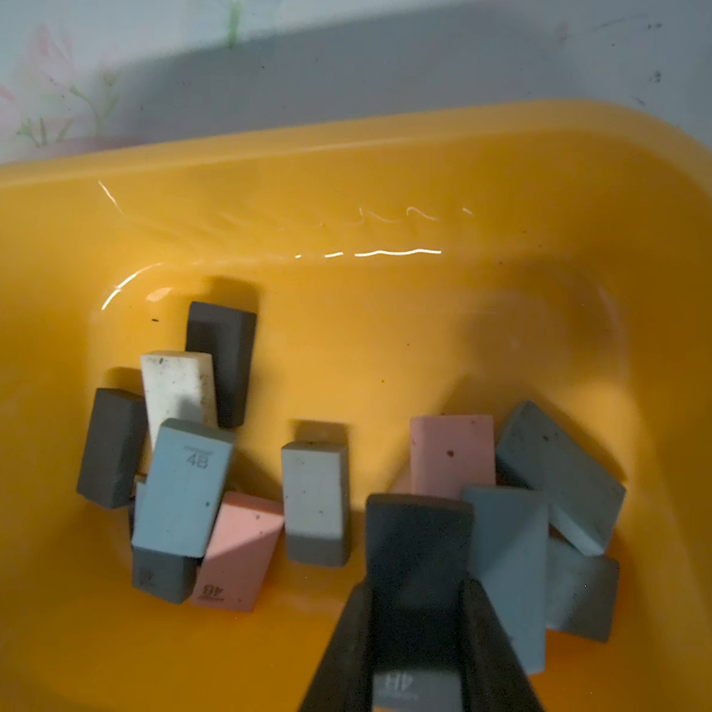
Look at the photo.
Stitching this image onto the right end of a panorama, would the blue eraser seen at (581, 577) sit nearer the stitch line than the far edge?
Answer: No.
Name the side of the dark grey eraser seen at (118, 421) where the blue-grey eraser seen at (541, 461) is, left or right.
Answer: Right.
Suppose the image is cut down the middle and the two halves trade places. Would the dark grey eraser seen at (118, 421) then sit in the right-hand half?
Answer: Yes.
